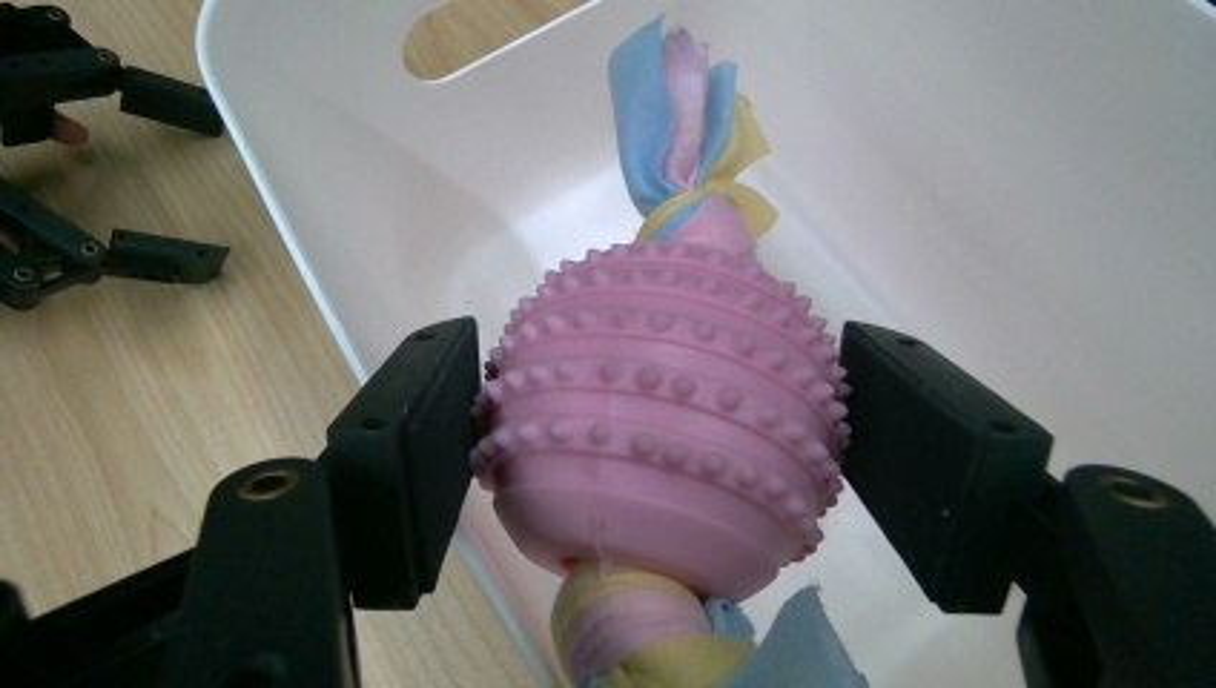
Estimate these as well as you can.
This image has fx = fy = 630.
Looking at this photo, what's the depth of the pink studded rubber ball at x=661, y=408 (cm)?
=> Approximately 7.8cm.
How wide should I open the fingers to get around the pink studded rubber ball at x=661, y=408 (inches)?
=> It's about 2.1in across.
